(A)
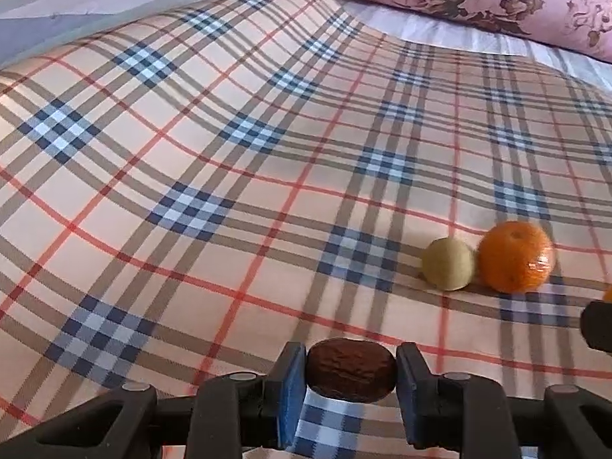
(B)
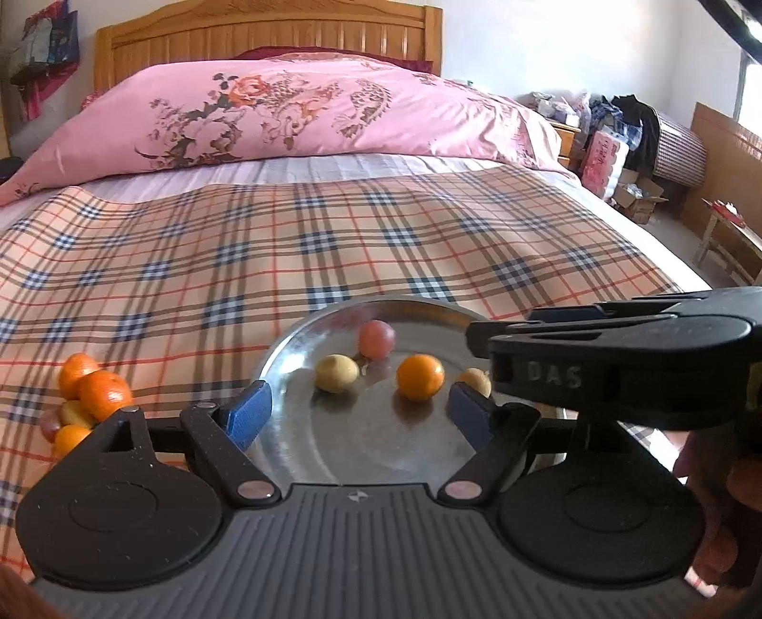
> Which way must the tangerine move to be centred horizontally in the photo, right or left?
right
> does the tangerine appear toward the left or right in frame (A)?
right
